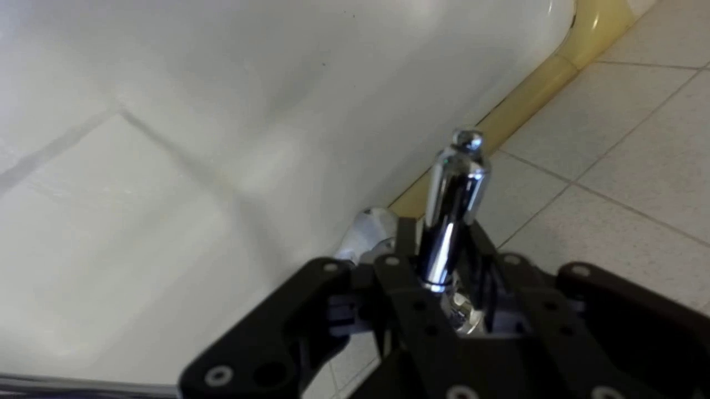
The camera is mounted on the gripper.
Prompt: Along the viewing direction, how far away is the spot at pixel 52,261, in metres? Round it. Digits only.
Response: 0.47

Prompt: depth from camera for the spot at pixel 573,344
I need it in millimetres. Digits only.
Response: 84

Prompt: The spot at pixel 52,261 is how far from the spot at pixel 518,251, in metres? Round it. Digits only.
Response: 0.50

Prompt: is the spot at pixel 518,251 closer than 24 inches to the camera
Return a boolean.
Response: True

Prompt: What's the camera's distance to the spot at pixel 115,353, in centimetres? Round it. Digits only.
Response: 53

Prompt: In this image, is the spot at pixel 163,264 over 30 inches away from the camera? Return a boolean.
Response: False

